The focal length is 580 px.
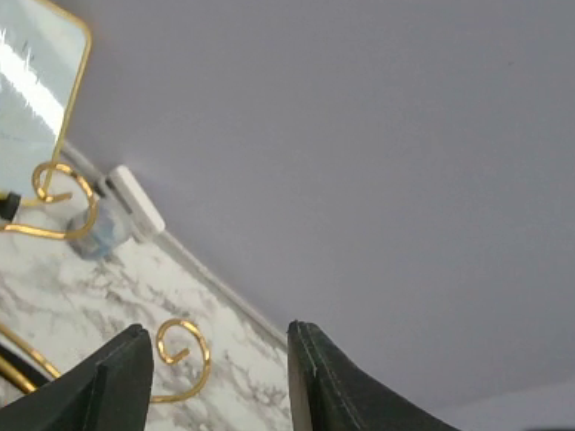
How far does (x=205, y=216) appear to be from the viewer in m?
0.831

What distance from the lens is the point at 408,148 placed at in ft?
2.415

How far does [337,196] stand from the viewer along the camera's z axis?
2.600 ft

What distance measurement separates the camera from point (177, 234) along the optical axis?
0.858 metres

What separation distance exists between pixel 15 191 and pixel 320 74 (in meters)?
0.360

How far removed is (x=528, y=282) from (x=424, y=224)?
20.1cm

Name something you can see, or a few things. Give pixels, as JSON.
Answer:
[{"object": "curled hooks", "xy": [36, 231]}]

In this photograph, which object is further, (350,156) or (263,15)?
(350,156)

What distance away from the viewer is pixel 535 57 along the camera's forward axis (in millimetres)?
648

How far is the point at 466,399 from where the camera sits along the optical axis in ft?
3.637

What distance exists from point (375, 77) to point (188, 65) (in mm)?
213

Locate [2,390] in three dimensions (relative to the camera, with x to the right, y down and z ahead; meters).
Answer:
(-0.273, 0.167, 0.525)

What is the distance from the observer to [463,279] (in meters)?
0.885

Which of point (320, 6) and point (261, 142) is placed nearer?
point (320, 6)

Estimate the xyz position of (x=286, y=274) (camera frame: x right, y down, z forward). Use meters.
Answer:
(-0.002, 0.093, 0.902)

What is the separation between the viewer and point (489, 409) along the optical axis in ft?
3.552

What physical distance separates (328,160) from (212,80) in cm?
17.8

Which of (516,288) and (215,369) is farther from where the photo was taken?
(516,288)
